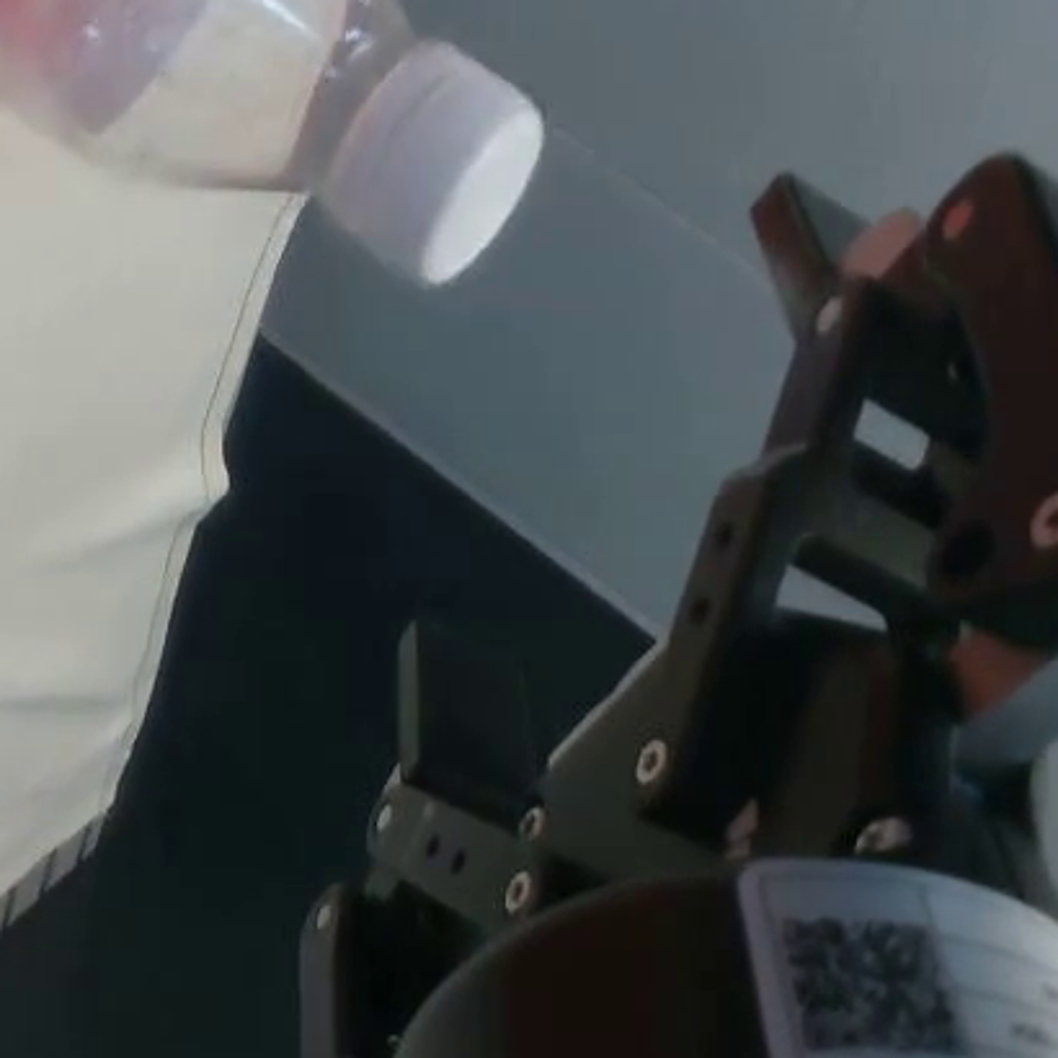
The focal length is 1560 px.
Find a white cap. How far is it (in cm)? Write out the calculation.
Location: (437, 156)
Opposite edges: (376, 252), (493, 76)
Size in pixels = sqrt((493 - 376)^2 + (252 - 76)^2) = 211 px
Actual size ≈ 3.0 cm
Depth = focal length * actual size / size in pixels = 1560 * 3.0 / 211 = 22.2 cm
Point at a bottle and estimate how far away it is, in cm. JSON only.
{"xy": [292, 96], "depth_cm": 23.2}
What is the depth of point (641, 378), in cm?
132.6
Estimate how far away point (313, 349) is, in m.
1.511
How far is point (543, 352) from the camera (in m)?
1.364
